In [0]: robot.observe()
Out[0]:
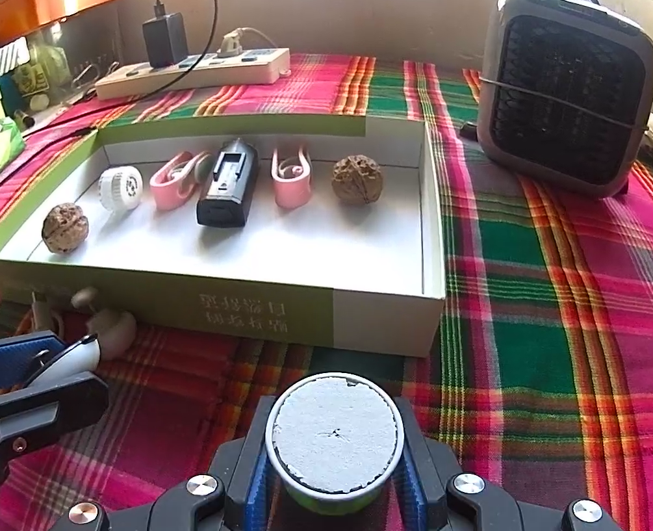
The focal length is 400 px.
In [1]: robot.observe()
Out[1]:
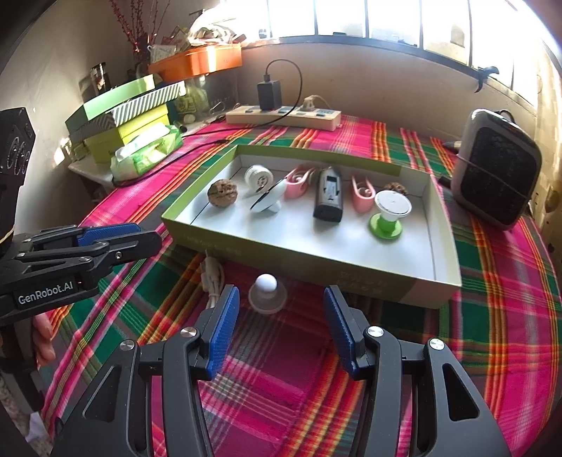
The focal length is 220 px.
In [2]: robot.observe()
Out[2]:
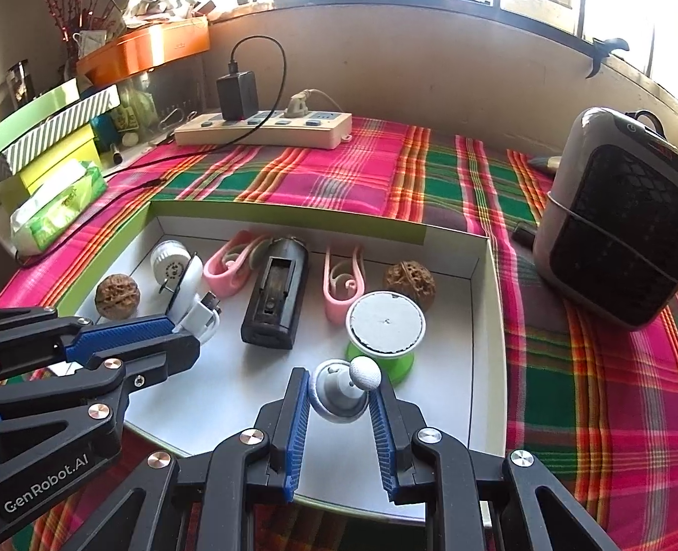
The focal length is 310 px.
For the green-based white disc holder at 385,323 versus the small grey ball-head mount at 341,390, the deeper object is the green-based white disc holder.
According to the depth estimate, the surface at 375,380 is 98 millimeters from the camera.
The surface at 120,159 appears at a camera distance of 381 millimeters.
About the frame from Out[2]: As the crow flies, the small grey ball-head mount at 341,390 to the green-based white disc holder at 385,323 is 36 millimeters.
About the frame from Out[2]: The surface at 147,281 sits 188 millimeters from the camera.
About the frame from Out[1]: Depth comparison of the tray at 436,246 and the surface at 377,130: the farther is the surface at 377,130.
